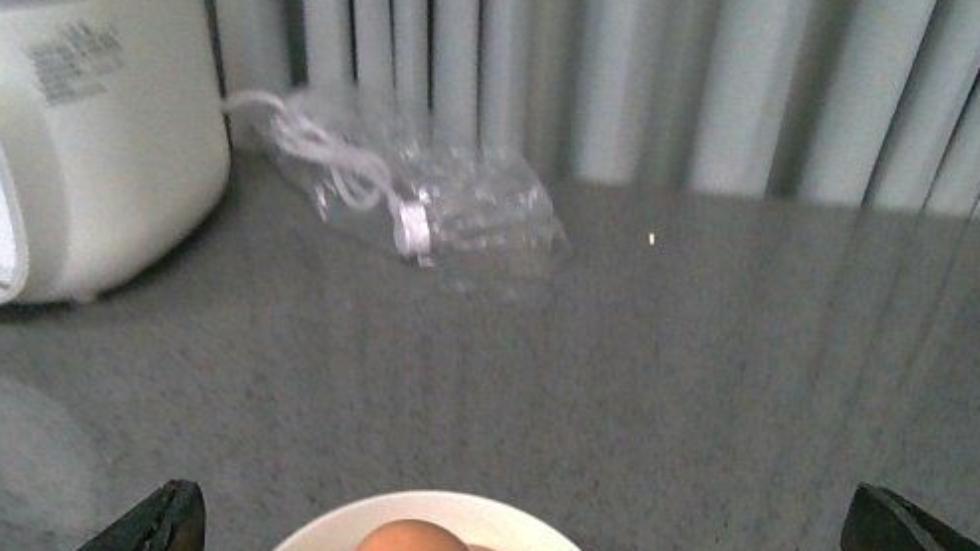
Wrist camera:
Projected onto the approach axis, the distance from the fingertips to the white kitchen appliance at (16, 132) comes to 0.278 meters.
The horizontal offset in the image from the tool tip to the white kitchen appliance at (16, 132) is 0.204 meters to the left.
